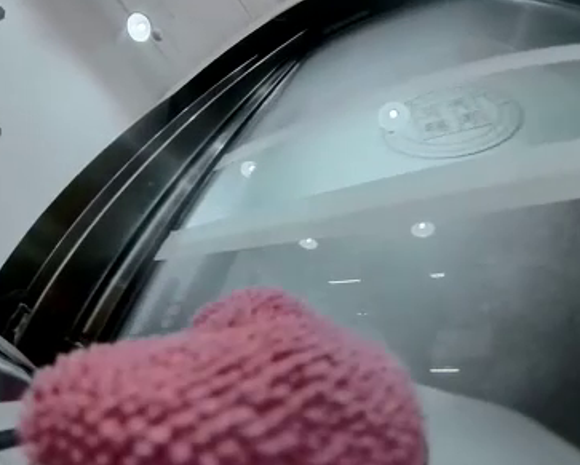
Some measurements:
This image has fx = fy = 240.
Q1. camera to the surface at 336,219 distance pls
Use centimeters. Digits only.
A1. 17.1

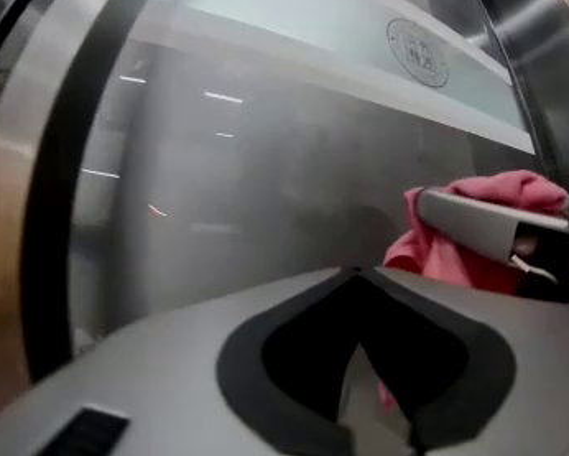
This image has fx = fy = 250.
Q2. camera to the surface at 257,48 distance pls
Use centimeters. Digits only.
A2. 18.8

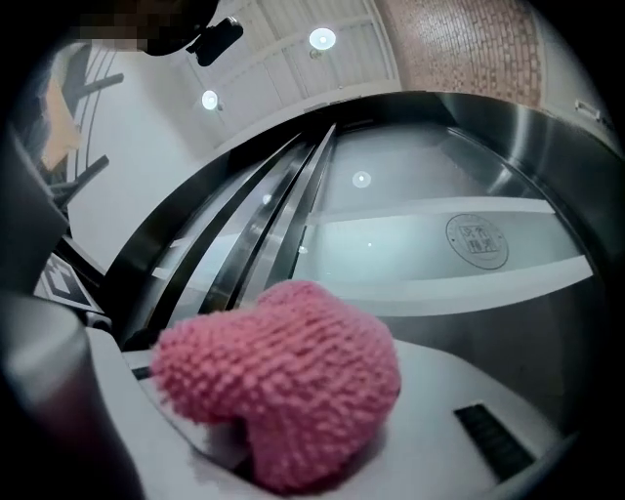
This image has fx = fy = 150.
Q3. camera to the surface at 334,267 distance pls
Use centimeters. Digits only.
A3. 24.8

